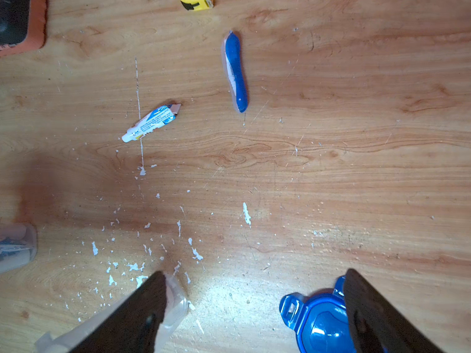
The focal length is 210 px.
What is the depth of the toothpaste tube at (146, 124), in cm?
30.5
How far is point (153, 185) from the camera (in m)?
0.298
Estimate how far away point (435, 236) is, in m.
0.245
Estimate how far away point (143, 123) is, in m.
0.291
